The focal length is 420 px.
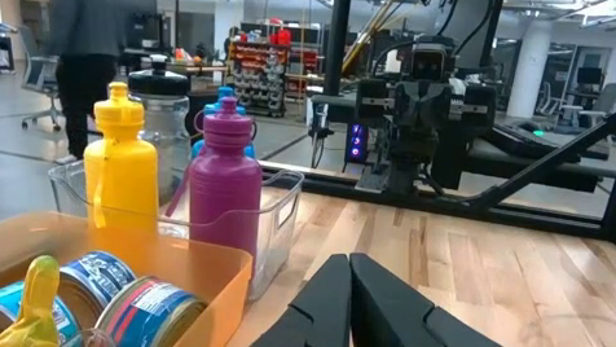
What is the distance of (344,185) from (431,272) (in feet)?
1.015

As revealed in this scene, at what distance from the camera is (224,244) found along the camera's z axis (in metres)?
0.397

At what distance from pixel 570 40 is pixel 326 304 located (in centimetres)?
553.5

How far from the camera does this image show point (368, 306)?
0.081 meters

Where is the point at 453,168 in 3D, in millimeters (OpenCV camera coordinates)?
(369, -11, 1061)

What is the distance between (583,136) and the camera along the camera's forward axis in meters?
0.666

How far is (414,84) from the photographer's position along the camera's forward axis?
0.578m

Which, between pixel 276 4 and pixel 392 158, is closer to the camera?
pixel 392 158

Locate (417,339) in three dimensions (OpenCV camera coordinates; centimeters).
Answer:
(1.6, 2.5, 6.2)

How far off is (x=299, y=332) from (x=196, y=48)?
5.811 m

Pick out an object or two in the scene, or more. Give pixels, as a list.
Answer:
- person (86,30)

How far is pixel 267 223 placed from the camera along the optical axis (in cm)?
41.0

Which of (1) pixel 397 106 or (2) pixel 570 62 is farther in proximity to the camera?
(2) pixel 570 62

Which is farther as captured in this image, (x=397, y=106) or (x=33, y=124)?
(x=33, y=124)

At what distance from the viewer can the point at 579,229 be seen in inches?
27.44

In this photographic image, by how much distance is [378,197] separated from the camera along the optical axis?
0.774m

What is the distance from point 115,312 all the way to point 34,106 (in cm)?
621.3

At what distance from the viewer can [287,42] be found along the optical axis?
215.55 inches
